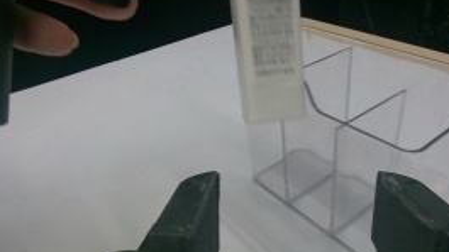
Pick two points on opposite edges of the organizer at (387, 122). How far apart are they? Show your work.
Physical span ~ 11.5 cm
Edges: (310, 223), (412, 55)
Apparent span = sqrt((412 - 310)**2 + (223 - 55)**2) = 197 px
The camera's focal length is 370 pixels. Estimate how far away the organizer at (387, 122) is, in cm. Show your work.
Distance = focal length * physical span / apparent span = 370 * 11.5 / 197 = 21.6 cm
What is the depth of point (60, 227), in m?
0.261
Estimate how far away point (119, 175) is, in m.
0.304
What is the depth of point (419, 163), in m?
0.156
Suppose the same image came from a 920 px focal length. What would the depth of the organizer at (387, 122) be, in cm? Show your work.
Distance = focal length * physical span / apparent span = 920 * 11.5 / 197 = 53.7 cm
